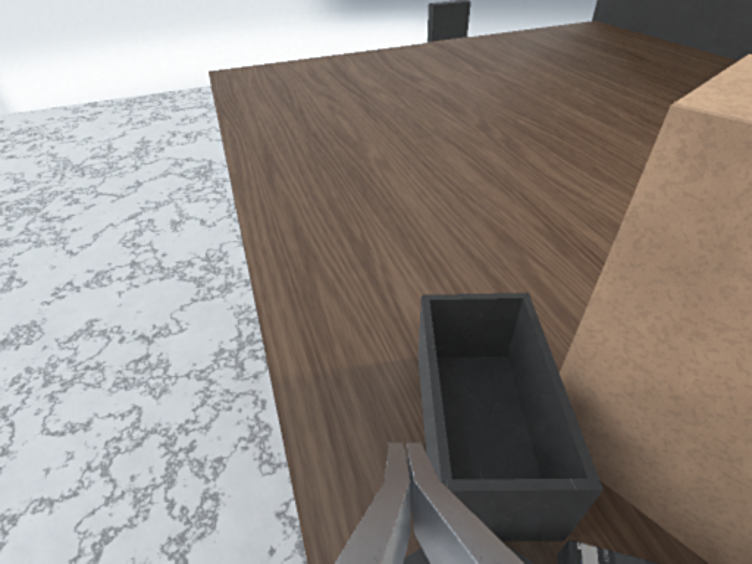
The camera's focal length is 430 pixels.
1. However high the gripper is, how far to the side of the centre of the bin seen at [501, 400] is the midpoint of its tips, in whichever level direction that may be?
116 mm
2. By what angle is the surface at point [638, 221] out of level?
90 deg
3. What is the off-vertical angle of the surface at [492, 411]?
90 deg
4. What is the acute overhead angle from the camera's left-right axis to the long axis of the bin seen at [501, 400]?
90 deg
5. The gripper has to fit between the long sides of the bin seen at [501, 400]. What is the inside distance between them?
69 mm
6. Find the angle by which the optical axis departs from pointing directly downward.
48 deg
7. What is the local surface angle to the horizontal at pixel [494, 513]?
90 deg
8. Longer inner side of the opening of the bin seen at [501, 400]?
132 mm
